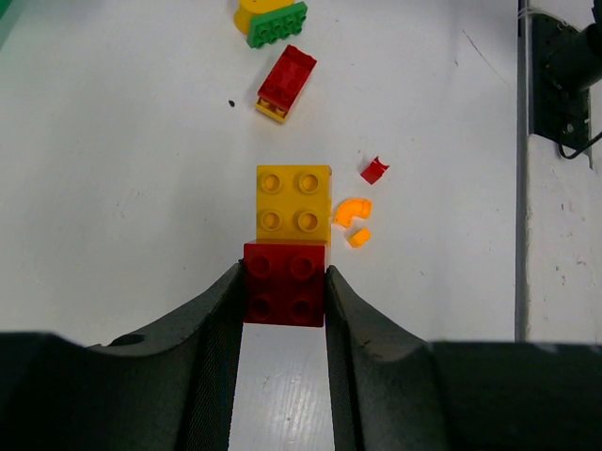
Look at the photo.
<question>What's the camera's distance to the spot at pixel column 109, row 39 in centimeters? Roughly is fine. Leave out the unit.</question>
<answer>34</answer>
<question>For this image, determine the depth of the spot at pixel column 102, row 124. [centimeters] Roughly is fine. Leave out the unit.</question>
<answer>31</answer>
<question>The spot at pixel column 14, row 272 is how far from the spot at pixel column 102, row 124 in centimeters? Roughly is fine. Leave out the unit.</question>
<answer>14</answer>
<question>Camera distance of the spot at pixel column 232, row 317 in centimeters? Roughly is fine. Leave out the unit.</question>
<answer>11</answer>
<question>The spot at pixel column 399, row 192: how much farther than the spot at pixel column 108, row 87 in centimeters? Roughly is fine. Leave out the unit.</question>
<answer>5</answer>
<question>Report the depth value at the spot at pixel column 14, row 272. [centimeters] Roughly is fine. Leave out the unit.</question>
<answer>27</answer>
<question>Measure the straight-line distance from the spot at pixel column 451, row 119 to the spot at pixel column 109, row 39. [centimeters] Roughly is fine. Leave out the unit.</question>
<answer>36</answer>
